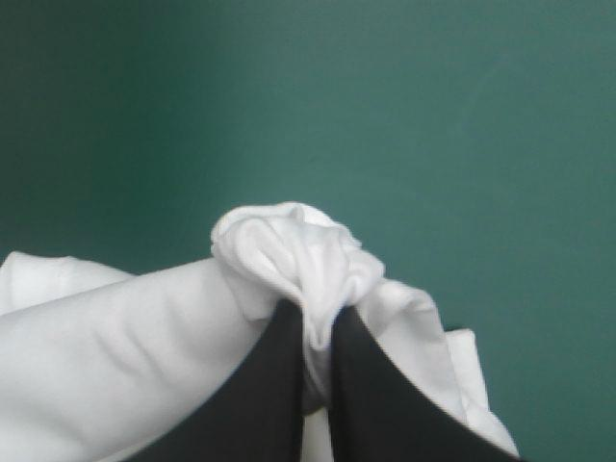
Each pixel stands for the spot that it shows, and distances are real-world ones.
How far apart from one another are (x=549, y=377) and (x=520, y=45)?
5.98 inches

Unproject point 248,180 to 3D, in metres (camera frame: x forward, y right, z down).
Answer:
(0.224, -0.028, -0.013)

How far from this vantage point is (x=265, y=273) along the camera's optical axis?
111 millimetres

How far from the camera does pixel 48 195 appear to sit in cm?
22.7

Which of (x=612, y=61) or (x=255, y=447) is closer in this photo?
(x=255, y=447)

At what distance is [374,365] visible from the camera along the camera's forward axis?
86 millimetres

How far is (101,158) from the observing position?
0.752ft

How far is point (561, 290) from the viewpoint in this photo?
0.208 meters

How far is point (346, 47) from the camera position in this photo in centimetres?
23.4

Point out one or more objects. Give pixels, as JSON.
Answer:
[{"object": "T-shirt", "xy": [116, 337]}]

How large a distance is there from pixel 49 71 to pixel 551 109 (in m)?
0.243

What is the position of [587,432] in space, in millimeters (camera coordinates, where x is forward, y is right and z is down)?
(198, 116, 93)

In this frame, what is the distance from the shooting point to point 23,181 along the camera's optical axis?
0.229 m

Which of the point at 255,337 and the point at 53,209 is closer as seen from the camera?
the point at 255,337

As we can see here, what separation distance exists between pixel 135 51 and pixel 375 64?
12.0cm

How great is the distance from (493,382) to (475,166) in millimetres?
94

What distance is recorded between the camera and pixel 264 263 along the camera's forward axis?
0.113 meters

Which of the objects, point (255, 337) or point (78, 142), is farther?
point (78, 142)
